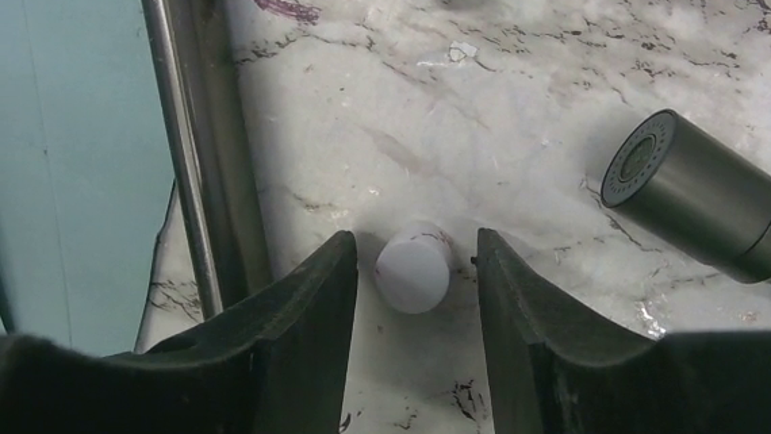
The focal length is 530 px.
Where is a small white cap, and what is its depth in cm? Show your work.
Pixel: (413, 269)
Edges: (389, 240), (444, 296)
Span in pixels = sqrt((444 - 389)^2 + (296 - 240)^2) = 78 px
Real span: about 2.0 cm
Distance from the camera = focal length * real span / span in pixels = 530 * 2.0 / 78 = 13.6 cm
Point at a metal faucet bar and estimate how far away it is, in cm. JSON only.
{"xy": [177, 76], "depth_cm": 12.9}
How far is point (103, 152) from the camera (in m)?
0.159
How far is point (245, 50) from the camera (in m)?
0.152
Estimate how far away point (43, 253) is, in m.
0.165
